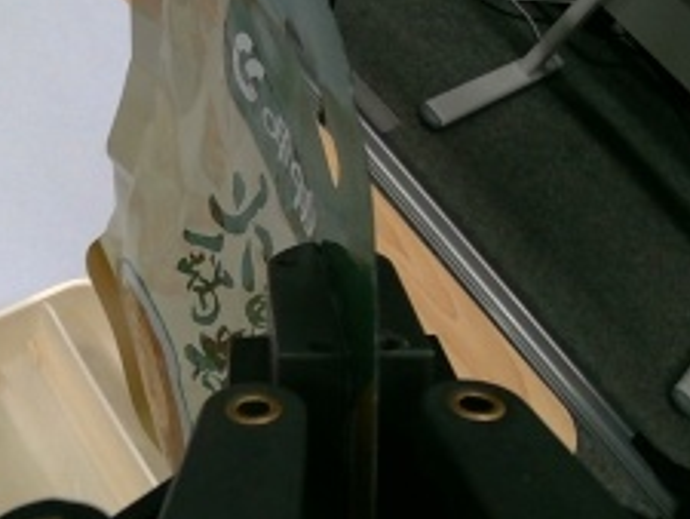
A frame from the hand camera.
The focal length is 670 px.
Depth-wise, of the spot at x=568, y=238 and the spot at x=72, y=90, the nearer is the spot at x=72, y=90.
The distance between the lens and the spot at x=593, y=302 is 5 ft.
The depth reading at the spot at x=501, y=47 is 6 ft.
